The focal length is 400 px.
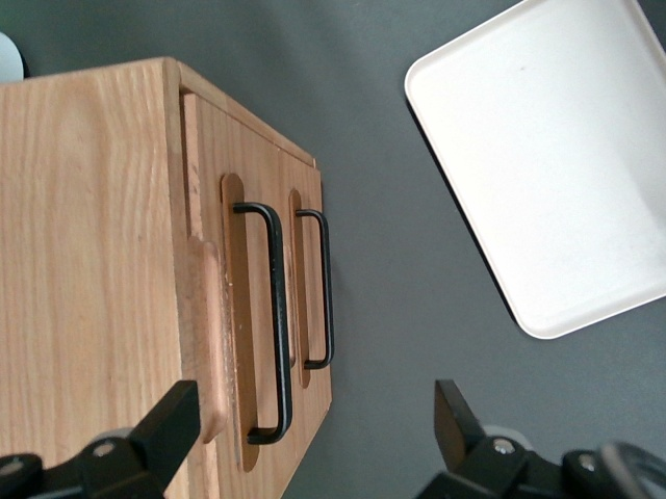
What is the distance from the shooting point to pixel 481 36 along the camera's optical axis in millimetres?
495

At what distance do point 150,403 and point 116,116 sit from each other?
0.167 m

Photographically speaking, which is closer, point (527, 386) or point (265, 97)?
point (527, 386)

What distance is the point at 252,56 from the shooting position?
559mm

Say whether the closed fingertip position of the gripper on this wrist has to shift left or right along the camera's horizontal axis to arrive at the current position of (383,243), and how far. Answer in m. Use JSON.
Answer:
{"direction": "right", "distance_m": 0.070}

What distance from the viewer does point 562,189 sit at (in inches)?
19.08

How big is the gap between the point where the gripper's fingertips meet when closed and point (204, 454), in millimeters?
132

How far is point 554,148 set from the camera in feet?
1.588

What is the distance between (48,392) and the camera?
247 millimetres

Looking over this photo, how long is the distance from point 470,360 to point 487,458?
459 mm

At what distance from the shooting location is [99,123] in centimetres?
23.1

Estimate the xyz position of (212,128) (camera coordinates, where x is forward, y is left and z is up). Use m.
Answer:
(0.262, 0.082, 0.080)

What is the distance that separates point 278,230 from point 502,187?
338 millimetres

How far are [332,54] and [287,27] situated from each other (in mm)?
76

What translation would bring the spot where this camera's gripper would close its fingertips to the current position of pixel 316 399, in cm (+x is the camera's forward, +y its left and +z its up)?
(32.1, 1.5, -12.5)

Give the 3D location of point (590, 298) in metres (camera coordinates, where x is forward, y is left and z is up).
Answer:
(0.484, -0.307, -0.060)

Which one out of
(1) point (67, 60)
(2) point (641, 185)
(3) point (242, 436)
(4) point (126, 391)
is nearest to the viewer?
(4) point (126, 391)

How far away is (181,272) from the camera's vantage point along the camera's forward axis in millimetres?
231

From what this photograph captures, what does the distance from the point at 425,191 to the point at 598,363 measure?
0.299 meters

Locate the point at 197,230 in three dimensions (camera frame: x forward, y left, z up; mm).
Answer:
(243, 86, 12)

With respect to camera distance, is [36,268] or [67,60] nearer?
[36,268]

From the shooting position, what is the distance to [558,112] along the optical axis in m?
0.481

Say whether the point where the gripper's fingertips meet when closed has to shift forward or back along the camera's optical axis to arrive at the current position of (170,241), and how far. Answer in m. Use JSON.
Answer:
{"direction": "forward", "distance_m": 0.069}

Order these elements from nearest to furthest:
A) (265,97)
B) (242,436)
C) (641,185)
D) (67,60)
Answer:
1. (242,436)
2. (641,185)
3. (265,97)
4. (67,60)

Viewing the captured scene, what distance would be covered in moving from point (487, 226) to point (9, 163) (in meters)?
0.470

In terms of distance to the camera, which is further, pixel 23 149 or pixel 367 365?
pixel 367 365

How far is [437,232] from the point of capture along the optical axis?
519mm
